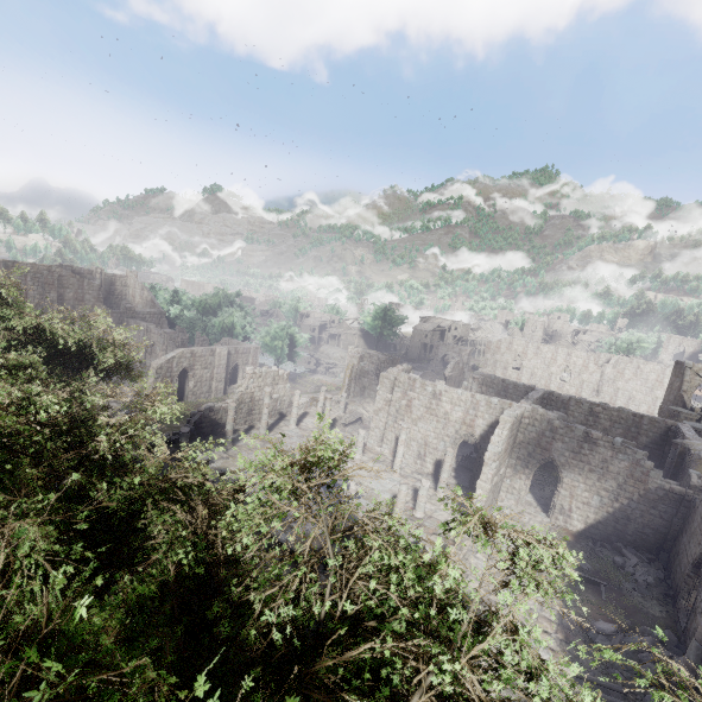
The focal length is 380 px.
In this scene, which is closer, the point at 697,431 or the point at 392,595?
the point at 392,595

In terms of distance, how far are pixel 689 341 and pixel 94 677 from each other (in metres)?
105

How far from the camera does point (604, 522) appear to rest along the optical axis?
2273 cm

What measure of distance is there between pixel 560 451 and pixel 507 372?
170 ft

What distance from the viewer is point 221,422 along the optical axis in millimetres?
29811

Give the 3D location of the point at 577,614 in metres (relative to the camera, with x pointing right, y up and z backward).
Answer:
(10.25, -11.96, -16.83)

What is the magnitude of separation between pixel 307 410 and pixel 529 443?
835 inches

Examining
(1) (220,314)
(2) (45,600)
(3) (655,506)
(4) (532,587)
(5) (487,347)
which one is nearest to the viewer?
(2) (45,600)

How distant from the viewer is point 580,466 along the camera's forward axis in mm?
23281

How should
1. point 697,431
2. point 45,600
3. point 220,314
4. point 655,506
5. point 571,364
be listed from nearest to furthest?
point 45,600 → point 655,506 → point 697,431 → point 220,314 → point 571,364

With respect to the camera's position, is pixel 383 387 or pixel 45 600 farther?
pixel 383 387

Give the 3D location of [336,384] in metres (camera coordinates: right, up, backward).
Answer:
(-2.24, -5.30, -58.82)

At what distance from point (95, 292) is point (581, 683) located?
191 ft

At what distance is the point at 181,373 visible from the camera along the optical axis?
1615 inches

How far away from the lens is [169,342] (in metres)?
47.8

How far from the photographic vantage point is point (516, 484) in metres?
25.4

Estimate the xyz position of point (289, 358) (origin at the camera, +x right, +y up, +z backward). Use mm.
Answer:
(-8953, -1159, -54878)

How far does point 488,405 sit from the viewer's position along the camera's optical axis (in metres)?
26.4

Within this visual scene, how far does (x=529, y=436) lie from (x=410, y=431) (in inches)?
340

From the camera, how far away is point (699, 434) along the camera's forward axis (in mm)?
27699

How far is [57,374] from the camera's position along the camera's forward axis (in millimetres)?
14703

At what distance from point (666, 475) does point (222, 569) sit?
29866 mm
